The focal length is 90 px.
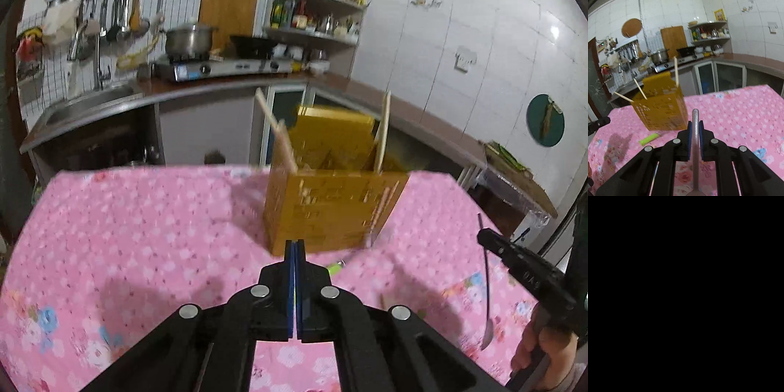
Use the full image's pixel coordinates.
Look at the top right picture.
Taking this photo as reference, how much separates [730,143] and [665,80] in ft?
0.860

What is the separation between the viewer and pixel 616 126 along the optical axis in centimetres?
36.9

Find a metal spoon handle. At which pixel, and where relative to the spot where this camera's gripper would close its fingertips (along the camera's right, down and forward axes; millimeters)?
(695, 135), offset (-2, 10, -17)

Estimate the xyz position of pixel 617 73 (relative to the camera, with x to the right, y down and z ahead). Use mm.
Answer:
(-1167, -411, 1212)

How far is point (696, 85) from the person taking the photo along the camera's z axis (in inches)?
52.81

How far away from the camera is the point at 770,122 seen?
194 mm

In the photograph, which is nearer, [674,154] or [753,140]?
[674,154]

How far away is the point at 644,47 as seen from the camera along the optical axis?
125.4 cm

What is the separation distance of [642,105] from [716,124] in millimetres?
229

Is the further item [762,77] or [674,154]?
[762,77]

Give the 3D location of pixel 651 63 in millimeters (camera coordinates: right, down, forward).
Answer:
(-592, -583, 1407)

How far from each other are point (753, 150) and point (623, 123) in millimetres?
531

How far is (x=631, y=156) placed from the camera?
0.220 metres

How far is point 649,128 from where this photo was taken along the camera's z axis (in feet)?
1.002

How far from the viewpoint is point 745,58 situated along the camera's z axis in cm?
90.4

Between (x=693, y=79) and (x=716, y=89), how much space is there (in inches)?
17.22

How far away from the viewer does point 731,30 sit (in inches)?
45.41

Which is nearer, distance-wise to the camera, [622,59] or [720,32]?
[622,59]
